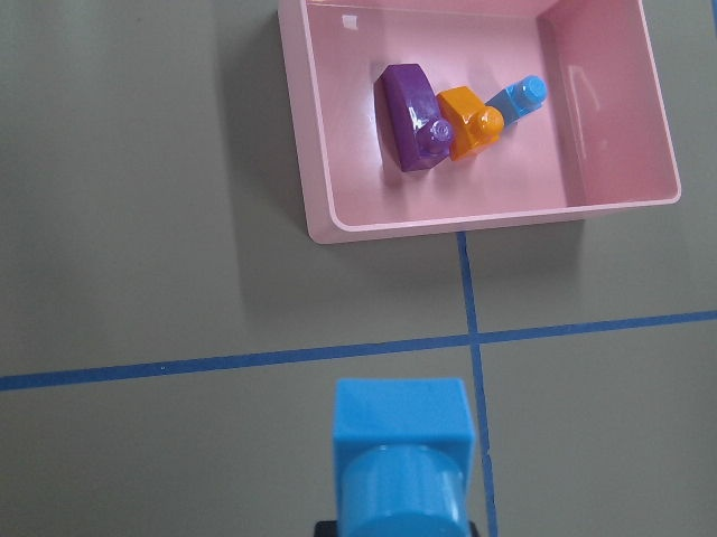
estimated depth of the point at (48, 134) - 0.395 m
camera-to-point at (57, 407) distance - 0.372 m
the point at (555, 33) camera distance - 0.563 m
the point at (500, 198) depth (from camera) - 0.515 m
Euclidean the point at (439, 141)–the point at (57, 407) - 0.356 m
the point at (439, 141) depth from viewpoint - 0.435 m
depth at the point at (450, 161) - 0.503 m
